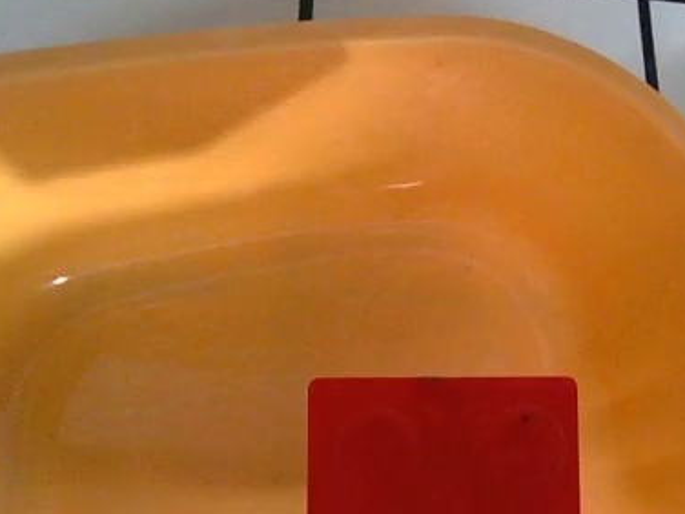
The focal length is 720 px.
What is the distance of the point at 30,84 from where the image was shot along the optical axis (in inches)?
4.72

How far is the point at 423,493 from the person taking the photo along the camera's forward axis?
0.277 ft

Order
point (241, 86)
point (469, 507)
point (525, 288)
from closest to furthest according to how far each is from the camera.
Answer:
point (469, 507) < point (241, 86) < point (525, 288)

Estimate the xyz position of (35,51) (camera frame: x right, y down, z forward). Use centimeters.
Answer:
(-4.7, -3.2, 12.1)

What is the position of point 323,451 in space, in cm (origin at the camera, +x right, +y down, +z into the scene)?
(-0.2, 2.4, 8.9)

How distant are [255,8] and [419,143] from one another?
81 millimetres

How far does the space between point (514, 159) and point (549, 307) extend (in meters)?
0.041

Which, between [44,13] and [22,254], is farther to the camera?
[44,13]

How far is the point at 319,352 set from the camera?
0.168 m

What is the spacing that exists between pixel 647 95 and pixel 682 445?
0.222 feet

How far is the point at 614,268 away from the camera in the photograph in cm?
14.5

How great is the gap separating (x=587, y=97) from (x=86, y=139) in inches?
3.48

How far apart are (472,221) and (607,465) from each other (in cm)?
6.5

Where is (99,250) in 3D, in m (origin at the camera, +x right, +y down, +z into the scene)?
(-0.051, -0.001, 0.160)

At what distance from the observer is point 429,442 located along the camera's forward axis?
8.6 cm

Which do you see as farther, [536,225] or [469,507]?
[536,225]

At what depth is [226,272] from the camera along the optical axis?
0.563ft

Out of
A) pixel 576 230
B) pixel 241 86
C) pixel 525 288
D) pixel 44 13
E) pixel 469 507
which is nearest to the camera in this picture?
pixel 469 507

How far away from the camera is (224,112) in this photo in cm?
13.4

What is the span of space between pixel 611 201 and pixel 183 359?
0.099 m

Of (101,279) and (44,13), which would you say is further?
(44,13)

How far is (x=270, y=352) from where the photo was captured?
0.167 m

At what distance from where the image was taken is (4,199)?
0.445ft
